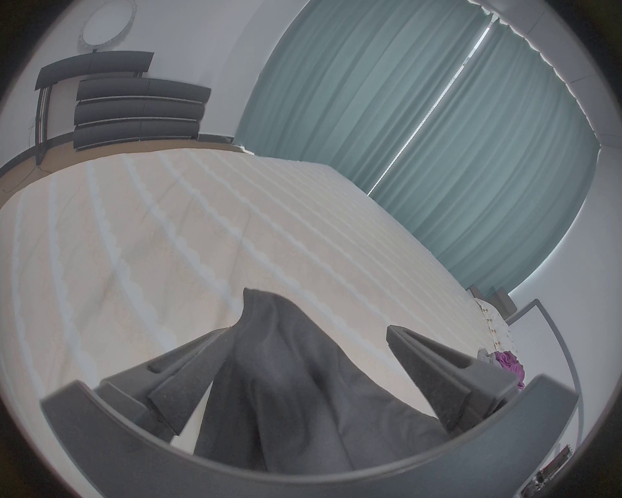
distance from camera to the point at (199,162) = 0.32 meters
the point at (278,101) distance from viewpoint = 1.30 meters
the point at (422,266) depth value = 0.64 meters
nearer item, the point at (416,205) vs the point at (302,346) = The point at (302,346)
